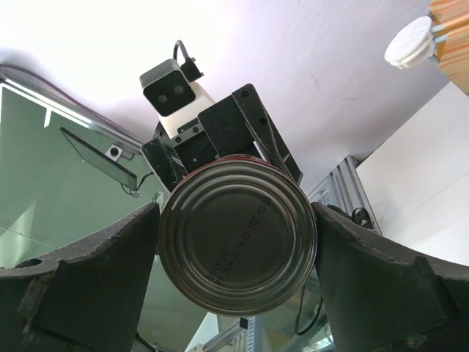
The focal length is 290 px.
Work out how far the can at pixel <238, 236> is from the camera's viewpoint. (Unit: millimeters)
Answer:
126 millimeters
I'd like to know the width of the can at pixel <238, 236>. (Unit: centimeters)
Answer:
7.1 centimeters
